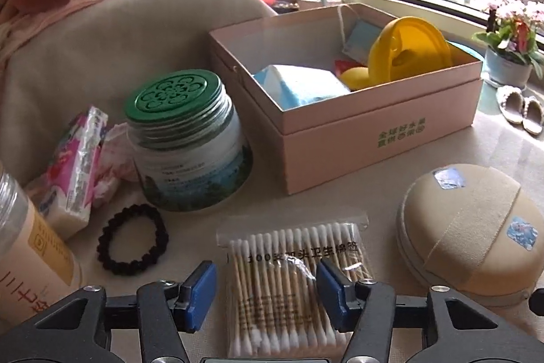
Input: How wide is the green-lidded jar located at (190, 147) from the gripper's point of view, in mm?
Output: Roughly 69 millimetres.
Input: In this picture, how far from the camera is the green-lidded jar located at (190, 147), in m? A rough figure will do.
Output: Roughly 0.18 metres.
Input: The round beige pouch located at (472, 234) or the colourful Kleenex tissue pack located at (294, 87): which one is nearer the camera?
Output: The round beige pouch.
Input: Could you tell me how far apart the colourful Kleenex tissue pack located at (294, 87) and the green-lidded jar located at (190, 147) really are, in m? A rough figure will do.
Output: Roughly 0.10 metres.
